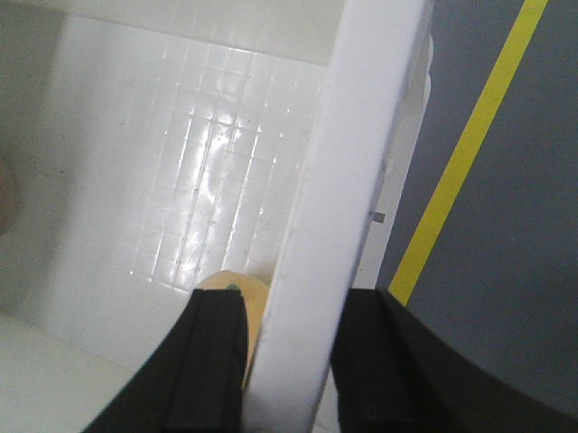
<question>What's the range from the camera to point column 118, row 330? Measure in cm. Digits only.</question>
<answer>35.0</answer>
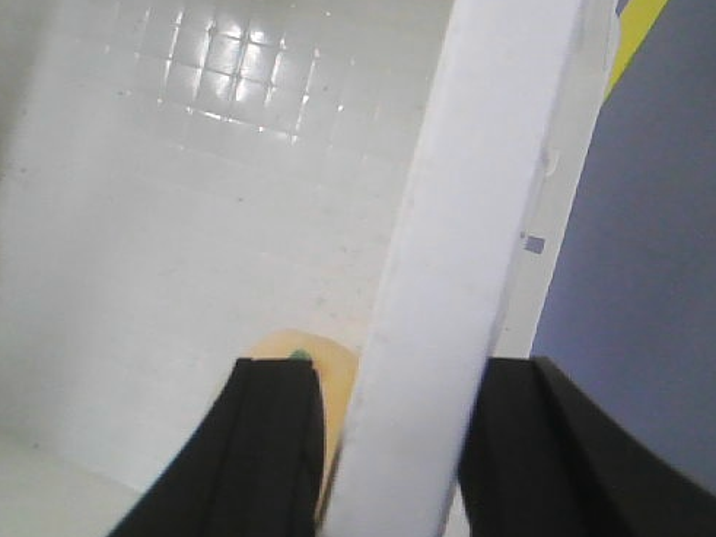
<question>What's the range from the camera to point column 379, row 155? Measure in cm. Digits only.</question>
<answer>43.2</answer>
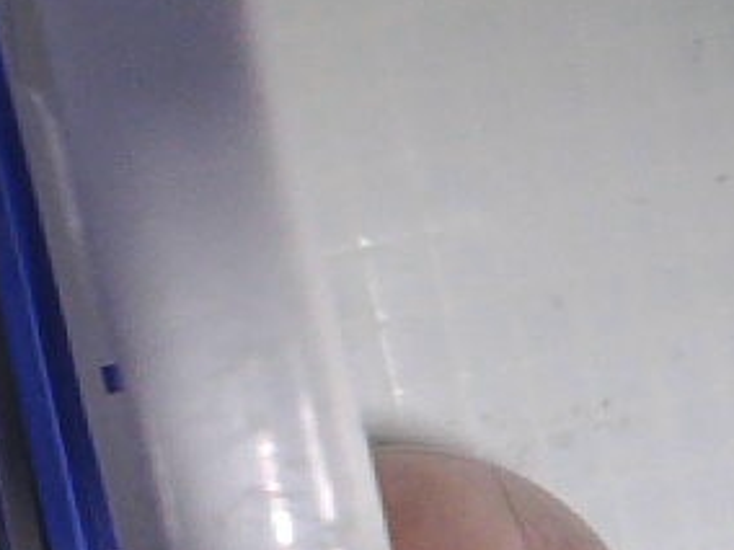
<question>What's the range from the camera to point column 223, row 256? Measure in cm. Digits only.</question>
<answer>8.4</answer>
